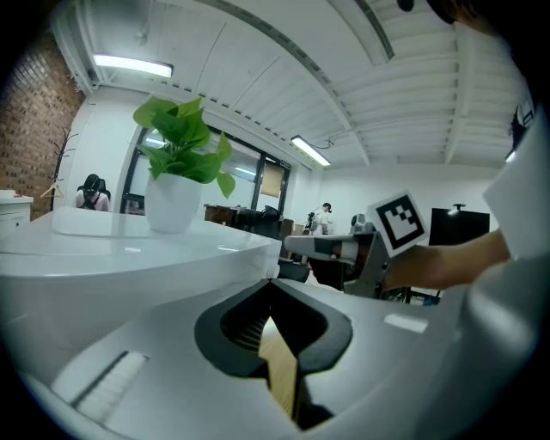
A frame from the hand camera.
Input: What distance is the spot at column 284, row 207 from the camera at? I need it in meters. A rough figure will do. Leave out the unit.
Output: 3.6
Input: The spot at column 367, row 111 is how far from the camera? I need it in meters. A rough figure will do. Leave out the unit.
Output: 1.4
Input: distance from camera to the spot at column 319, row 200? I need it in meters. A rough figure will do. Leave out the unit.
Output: 3.5
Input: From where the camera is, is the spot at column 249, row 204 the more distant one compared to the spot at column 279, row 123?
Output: yep
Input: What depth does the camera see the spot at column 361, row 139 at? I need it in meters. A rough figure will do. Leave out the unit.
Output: 2.0
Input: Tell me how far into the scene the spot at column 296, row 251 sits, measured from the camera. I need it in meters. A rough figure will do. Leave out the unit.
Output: 0.2
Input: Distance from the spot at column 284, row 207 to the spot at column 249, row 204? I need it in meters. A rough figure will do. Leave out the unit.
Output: 1.0
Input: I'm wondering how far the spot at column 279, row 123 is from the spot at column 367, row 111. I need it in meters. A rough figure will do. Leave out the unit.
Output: 1.6
